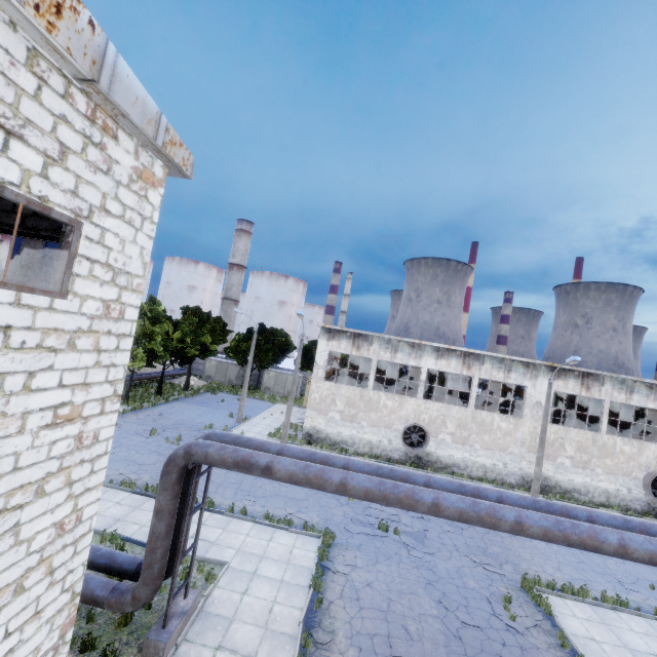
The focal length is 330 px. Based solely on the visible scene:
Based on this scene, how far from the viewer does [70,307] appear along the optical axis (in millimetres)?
4379

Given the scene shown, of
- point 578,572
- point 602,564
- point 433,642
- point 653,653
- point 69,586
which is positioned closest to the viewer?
point 69,586

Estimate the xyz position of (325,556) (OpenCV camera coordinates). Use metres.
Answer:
(-0.10, 9.08, 13.06)

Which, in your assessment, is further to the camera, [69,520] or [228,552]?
[228,552]

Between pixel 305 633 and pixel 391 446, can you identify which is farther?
pixel 391 446

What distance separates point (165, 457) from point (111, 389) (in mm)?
17357

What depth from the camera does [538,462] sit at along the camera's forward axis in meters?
21.3

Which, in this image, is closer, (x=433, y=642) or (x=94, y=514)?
(x=94, y=514)

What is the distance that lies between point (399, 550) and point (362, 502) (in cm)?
420

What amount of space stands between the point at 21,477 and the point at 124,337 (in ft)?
7.36

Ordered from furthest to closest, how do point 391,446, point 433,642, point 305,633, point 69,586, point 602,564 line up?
point 391,446, point 602,564, point 433,642, point 305,633, point 69,586

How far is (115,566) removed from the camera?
30.9 feet

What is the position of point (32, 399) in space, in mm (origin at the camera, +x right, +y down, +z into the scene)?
(-3673, 885, 4074)

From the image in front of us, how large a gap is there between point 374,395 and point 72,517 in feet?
77.1

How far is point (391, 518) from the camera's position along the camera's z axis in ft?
56.1

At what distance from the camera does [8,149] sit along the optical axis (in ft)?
11.1

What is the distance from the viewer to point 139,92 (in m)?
4.53

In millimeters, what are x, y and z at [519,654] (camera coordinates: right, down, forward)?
(5960, 10147, 10227)

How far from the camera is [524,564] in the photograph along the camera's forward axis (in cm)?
1529

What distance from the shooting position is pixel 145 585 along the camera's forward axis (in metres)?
8.24

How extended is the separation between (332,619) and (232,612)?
3.06 metres

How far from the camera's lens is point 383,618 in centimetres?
1069

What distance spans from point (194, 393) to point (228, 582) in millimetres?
29675
